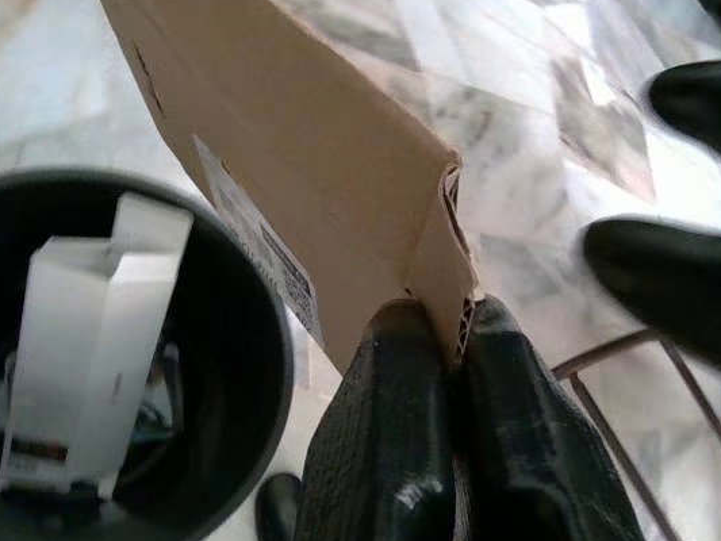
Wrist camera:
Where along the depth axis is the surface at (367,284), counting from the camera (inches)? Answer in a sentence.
Measured from the camera, the surface at (367,284) is 4.7 in away.

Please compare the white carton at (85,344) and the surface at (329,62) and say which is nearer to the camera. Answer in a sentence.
Between the surface at (329,62) and the white carton at (85,344), the nearer to the camera turns out to be the surface at (329,62).

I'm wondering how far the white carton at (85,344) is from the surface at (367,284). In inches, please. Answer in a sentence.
The Euclidean distance from the surface at (367,284) to the white carton at (85,344) measures 17.1 in.

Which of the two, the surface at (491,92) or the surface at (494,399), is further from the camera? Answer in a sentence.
Of the pair the surface at (491,92) and the surface at (494,399), the one farther out is the surface at (491,92).

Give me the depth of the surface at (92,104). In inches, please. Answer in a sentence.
The picture puts the surface at (92,104) at a depth of 29.2 in.

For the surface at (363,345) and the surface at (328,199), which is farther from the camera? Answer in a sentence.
For the surface at (363,345) versus the surface at (328,199), the deeper object is the surface at (328,199).

